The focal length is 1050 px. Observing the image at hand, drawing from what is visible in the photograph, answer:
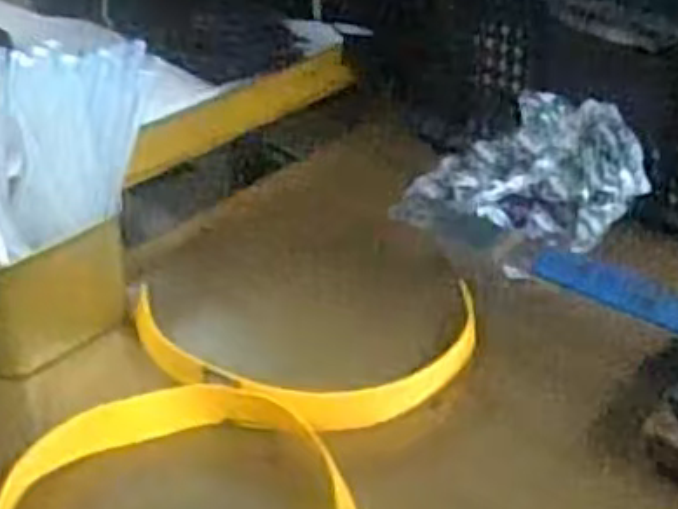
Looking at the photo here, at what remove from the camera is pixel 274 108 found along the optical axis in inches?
34.02

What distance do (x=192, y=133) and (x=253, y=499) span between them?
0.340m

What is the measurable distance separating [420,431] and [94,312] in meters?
0.220

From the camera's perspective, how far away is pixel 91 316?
2.188 ft

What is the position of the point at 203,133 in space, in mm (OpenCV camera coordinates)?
(-107, -95, 830)

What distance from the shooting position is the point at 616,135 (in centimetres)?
74.1

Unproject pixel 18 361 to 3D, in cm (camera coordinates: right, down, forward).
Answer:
(-19.5, 6.5, 64.2)

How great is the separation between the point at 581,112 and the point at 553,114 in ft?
0.089

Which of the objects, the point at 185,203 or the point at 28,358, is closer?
the point at 28,358

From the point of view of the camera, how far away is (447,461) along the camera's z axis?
23.63 inches

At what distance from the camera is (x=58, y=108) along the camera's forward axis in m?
0.590

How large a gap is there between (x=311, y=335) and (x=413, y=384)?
6.13 inches

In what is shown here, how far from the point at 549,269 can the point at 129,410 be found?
25.6cm

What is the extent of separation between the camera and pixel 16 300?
0.633m

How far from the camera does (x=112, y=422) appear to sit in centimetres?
56.8

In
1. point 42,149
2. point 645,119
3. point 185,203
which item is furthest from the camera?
point 185,203

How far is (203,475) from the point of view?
0.580 metres

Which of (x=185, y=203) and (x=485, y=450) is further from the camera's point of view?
(x=185, y=203)

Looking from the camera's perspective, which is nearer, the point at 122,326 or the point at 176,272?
the point at 122,326

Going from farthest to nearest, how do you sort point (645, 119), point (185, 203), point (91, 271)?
point (185, 203)
point (645, 119)
point (91, 271)

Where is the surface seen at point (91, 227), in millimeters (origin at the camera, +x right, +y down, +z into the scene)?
(-149, -16, 637)

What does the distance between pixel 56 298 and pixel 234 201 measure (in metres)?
0.237

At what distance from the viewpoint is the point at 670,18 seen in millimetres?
714
